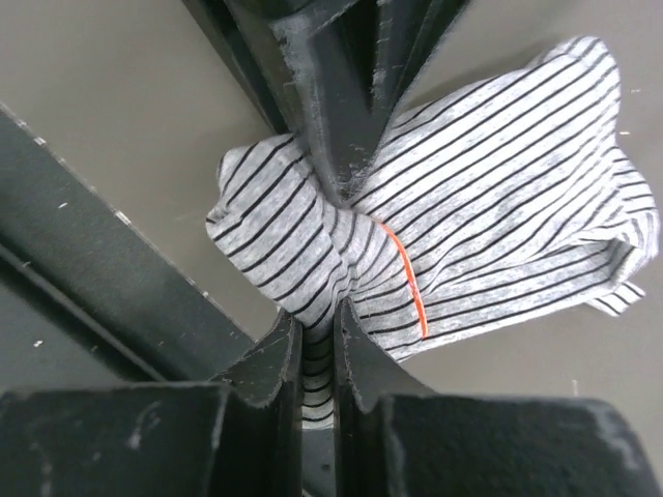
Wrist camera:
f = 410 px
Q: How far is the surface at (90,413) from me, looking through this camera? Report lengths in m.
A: 0.033
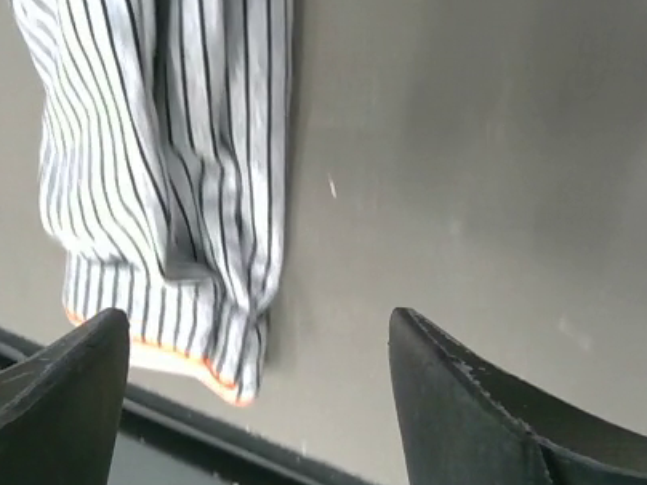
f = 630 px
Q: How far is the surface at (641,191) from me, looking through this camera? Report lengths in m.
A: 0.150
